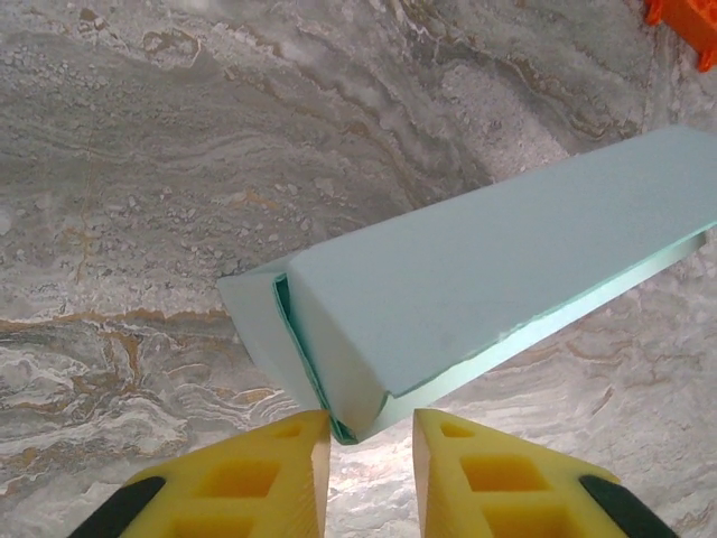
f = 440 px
Operator: What's the camera's distance to point [540, 420], in mm?
Robot: Approx. 255 millimetres
Operator: I'd like the distance from the camera to point [691, 20]. (in mm)
Robot: Approx. 311 millimetres
Operator: Say the depth of point [677, 182]. (in mm)
Robot: Approx. 126 millimetres
Operator: What's the as-the-crow-flies distance from point [406, 148] to point [408, 277], in mm?
Robot: Approx. 148 millimetres
Operator: Camera-to-point [365, 395] range, in mm?
Robot: Approx. 79 millimetres
Operator: Tell me the distance between the camera and point [406, 148]. (in mm)
Robot: Approx. 224 millimetres
Operator: How far do you reckon point [691, 20] is from point [677, 182], in mm?
Robot: Approx. 279 millimetres
Operator: If I'm looking through this camera, how far away is point [287, 452], in mm?
Robot: Approx. 71 millimetres
